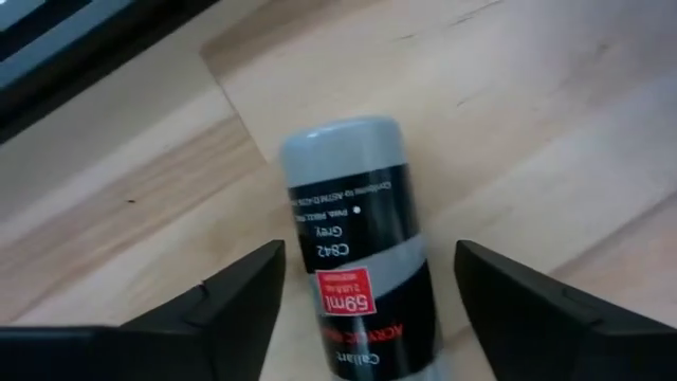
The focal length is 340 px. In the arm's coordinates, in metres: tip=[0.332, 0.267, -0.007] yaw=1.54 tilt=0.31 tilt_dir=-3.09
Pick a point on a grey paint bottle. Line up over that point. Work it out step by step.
Grey paint bottle: pixel (360, 249)
Spot straight below the gripper: (373, 253)
Gap right in the picture ≈ -0.005 m
Gap up in the picture ≈ 0.007 m
Picture right, in the arm's axes = (cos(yaw), sin(yaw)) = (cos(1.54), sin(1.54)) = (0.031, 1.000)
Picture up, in the arm's axes = (-sin(yaw), cos(yaw)) = (-1.000, 0.031)
Move = gap right × picture right + gap up × picture up = -0.005 × (0.031, 1.000) + 0.007 × (-1.000, 0.031) = (-0.007, -0.005) m
Target = tip + move = (0.332, 0.267) + (-0.007, -0.005) = (0.325, 0.262) m
Length of the move = √((-0.007)² + (-0.005)²) = 0.009 m
Already lined up (within 0.02 m)? 0.009 < 0.02, so yes
